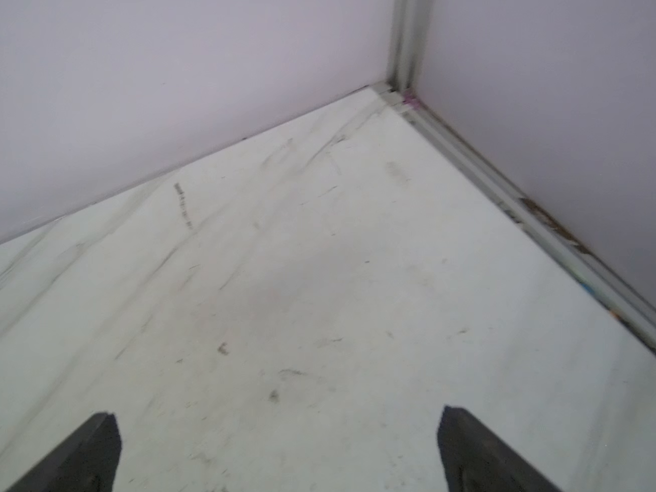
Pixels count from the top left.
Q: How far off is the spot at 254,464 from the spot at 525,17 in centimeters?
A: 40.5 centimetres
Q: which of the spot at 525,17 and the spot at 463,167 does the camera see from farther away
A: the spot at 463,167
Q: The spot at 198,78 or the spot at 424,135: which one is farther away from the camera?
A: the spot at 424,135
